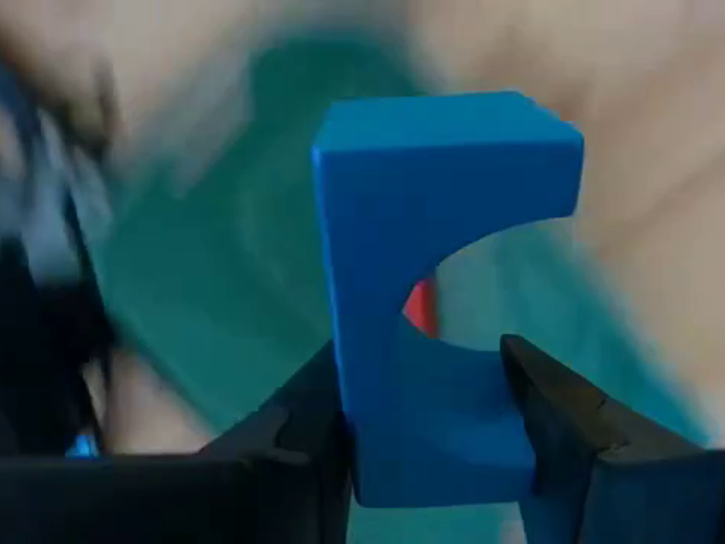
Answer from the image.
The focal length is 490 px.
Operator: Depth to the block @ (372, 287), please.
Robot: around 2.5 inches
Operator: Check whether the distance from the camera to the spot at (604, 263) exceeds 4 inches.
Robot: yes
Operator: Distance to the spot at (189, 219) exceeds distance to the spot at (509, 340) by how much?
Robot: around 6.0 inches
